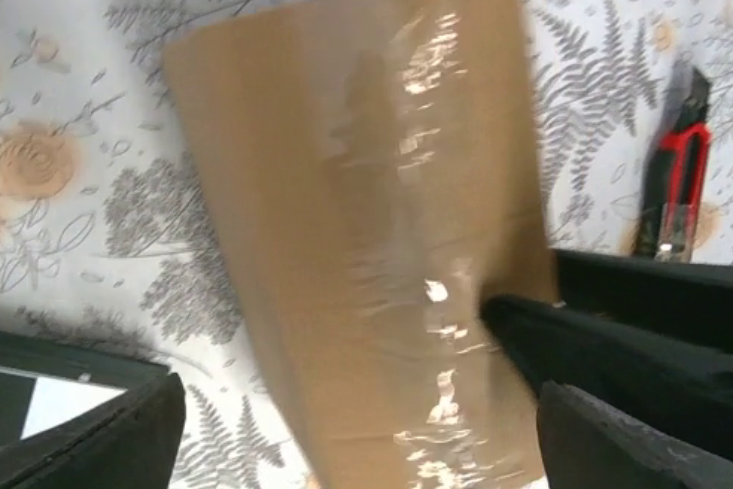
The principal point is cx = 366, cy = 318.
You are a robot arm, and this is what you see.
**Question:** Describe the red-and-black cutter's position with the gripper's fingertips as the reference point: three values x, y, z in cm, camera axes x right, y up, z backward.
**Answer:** (17.7, 10.4, -20.9)

